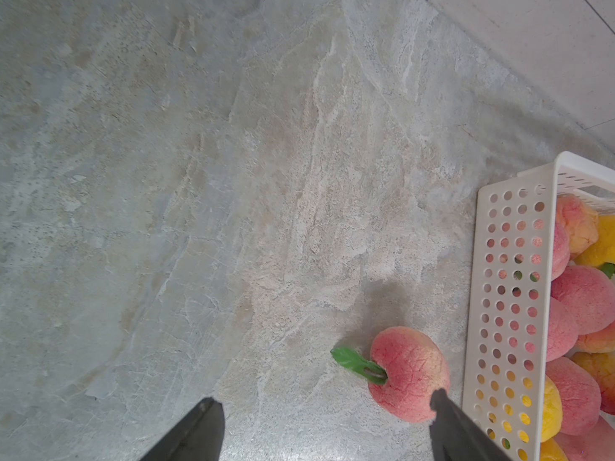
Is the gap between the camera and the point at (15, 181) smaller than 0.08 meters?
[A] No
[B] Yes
[A]
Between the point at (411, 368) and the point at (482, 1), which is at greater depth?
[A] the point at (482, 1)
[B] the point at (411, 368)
[A]
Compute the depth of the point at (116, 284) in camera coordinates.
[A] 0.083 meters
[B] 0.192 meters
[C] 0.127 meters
[B]
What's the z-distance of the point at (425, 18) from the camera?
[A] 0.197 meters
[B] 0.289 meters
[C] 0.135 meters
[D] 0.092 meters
[B]
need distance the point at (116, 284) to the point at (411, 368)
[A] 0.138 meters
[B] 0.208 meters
[B]
